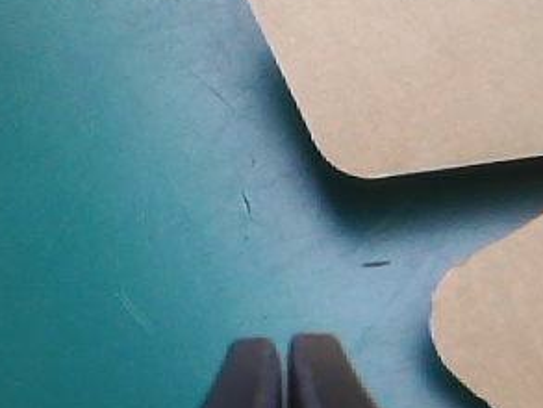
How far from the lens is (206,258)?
1.085 feet

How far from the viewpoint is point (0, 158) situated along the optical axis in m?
0.352

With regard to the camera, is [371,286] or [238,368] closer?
[238,368]

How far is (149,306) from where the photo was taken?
0.328m

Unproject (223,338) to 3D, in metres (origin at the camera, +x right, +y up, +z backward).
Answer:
(-0.017, -0.047, -0.322)

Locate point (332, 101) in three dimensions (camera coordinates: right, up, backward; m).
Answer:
(0.021, 0.035, -0.307)

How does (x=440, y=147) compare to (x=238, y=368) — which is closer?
(x=238, y=368)

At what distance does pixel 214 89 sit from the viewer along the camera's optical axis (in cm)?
34.9

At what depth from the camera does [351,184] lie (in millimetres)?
333

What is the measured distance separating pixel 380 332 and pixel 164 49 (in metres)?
0.138

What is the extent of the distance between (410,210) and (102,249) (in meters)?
0.113

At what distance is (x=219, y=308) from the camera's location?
32.5 cm

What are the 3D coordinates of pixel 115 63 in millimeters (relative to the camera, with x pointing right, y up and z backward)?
(-61, 55, -357)

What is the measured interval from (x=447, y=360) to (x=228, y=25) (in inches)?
6.02

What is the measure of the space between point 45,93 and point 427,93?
0.150 m

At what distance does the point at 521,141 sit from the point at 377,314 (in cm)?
7.6

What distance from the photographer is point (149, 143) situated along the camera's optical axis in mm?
346

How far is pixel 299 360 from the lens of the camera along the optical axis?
0.353 feet

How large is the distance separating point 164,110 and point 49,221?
0.196 feet

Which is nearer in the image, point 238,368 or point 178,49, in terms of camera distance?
point 238,368

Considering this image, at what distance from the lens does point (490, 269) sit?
29.6 centimetres
